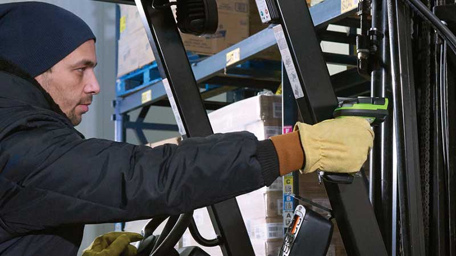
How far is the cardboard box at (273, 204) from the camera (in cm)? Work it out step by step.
Edge pixels: (273, 190), (273, 217)
True size ~ 14.6 cm
Size in pixels = 217 - 190 = 27 px
Focal length ~ 570 px
Depth = focal length * true size / size in pixels = 570 * 14.6 / 27 = 308.2 cm
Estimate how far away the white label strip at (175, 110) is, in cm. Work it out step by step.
Edge pixels: (164, 78), (183, 135)
True size ~ 22.6 cm
Size in pixels = sqrt((183 - 164)**2 + (135 - 78)**2) = 60 px
Depth = focal length * true size / size in pixels = 570 * 22.6 / 60 = 214.7 cm
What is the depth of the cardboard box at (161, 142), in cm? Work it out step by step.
Edge pixels: (145, 145), (181, 140)
True size ~ 29.4 cm
Size in pixels = sqrt((181 - 145)**2 + (145 - 140)**2) = 36 px
Depth = focal length * true size / size in pixels = 570 * 29.4 / 36 = 465.5 cm
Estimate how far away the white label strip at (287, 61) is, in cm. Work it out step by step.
Edge pixels: (276, 25), (299, 97)
True size ~ 21.7 cm
Size in pixels = sqrt((299 - 276)**2 + (97 - 25)**2) = 76 px
Depth = focal length * true size / size in pixels = 570 * 21.7 / 76 = 162.8 cm
